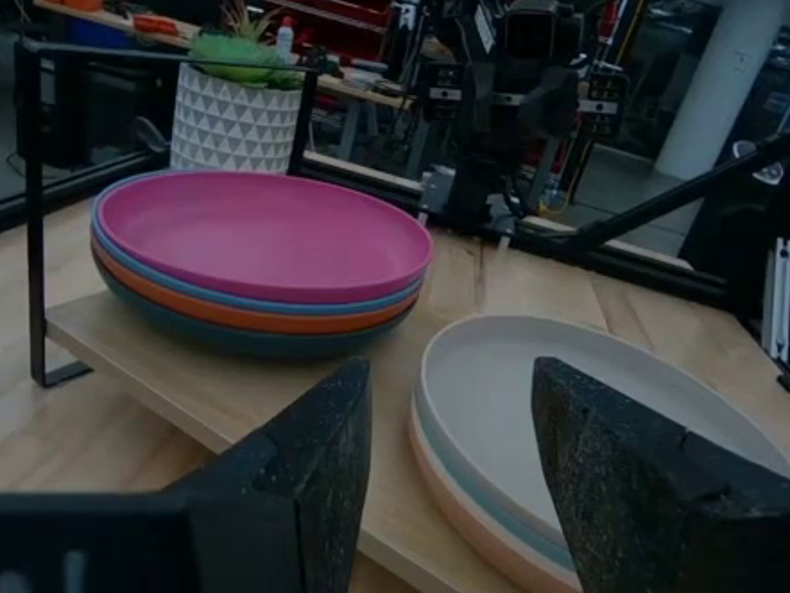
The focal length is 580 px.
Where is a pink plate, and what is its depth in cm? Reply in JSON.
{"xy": [287, 239], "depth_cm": 38.4}
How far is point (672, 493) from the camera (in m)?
0.061
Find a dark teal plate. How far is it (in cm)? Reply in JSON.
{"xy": [244, 343], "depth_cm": 28.1}
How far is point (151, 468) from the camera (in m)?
0.285
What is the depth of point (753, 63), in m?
3.858
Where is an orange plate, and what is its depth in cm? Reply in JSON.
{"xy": [291, 325], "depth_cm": 27.6}
